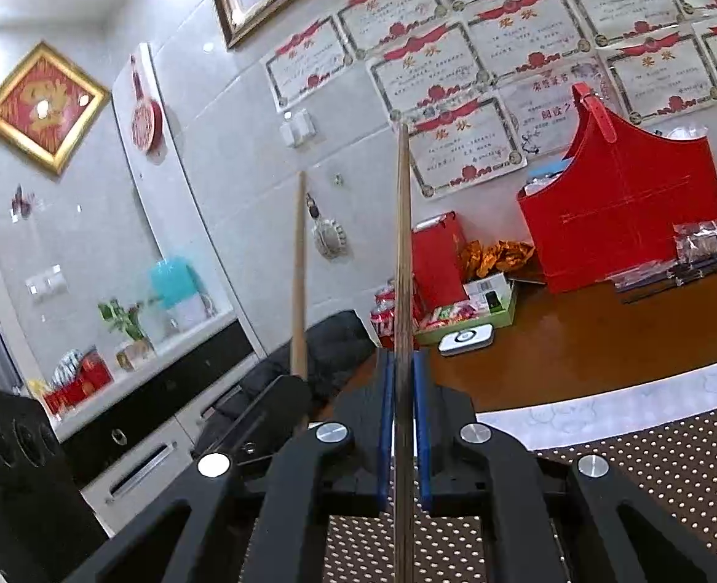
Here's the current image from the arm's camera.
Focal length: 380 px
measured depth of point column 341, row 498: 6.9 cm
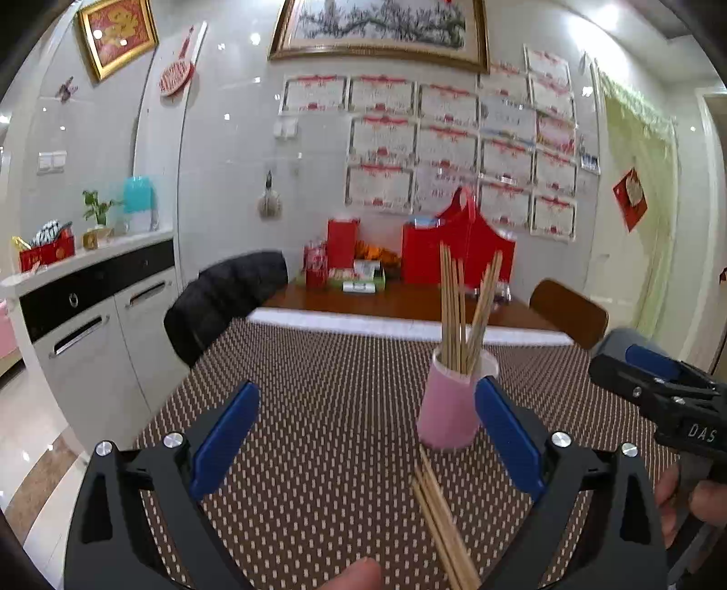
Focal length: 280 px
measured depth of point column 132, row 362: 84.5 cm
